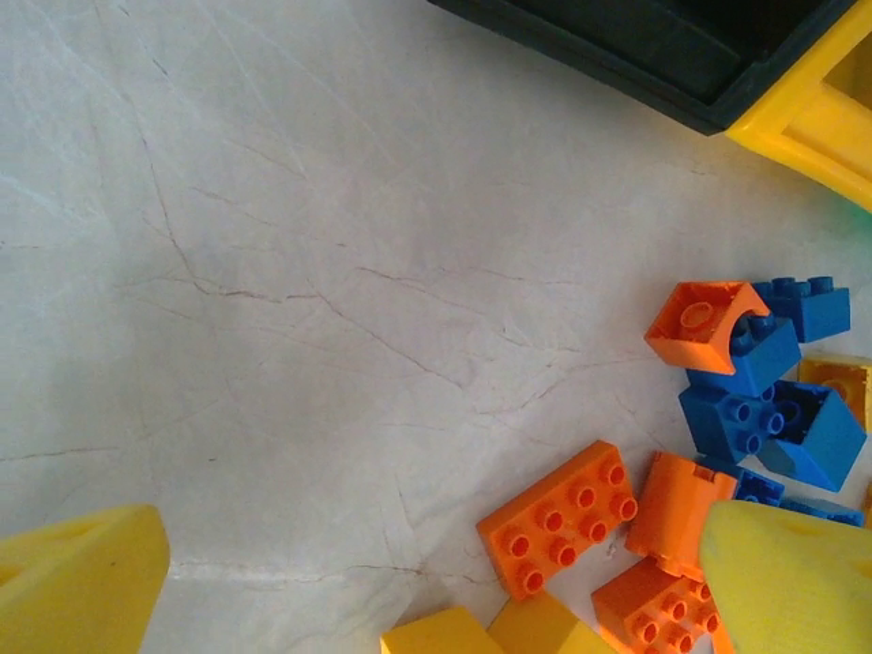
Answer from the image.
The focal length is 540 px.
[request] If the robot turned its wrist camera as little as possible so that the black container at (698,60) ended up dead centre, would it turn right or left?
[reply] right
[request] To move the black container at (698,60) toward the middle of the image, do I slide it right or left?
[reply] left
